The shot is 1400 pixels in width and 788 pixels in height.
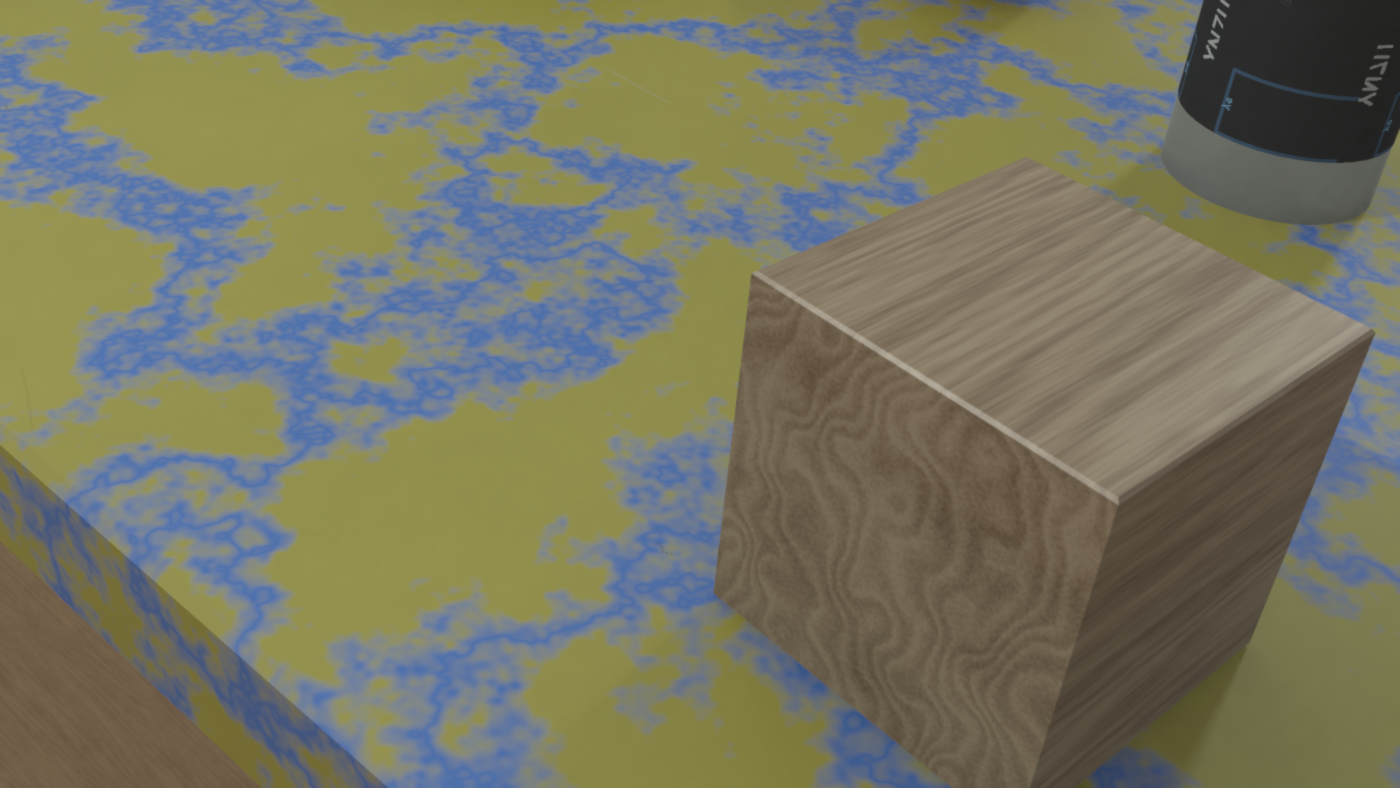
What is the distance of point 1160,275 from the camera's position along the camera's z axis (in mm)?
202

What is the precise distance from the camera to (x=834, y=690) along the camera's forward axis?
0.700ft

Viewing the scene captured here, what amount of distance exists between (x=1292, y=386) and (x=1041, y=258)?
0.036 m

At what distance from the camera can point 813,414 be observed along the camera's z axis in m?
0.196

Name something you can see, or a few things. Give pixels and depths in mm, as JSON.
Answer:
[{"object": "cube", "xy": [1021, 468], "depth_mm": 172}]

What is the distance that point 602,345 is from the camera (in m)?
0.277

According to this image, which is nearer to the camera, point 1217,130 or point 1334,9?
point 1334,9

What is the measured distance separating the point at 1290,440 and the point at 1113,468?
3.9 centimetres

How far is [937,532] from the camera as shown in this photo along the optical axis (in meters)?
0.186

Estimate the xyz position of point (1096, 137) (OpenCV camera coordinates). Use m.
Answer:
(0.092, -0.060, 0.363)

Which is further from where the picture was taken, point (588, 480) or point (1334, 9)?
point (1334, 9)

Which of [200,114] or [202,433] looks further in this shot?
[200,114]

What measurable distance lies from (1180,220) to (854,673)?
167 millimetres

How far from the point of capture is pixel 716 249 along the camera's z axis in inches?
12.10

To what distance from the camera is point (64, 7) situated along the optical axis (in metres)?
0.374

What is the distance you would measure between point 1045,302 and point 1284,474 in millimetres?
39

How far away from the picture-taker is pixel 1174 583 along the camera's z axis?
19.0 cm

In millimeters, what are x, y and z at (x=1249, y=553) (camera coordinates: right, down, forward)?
(72, 21, 206)
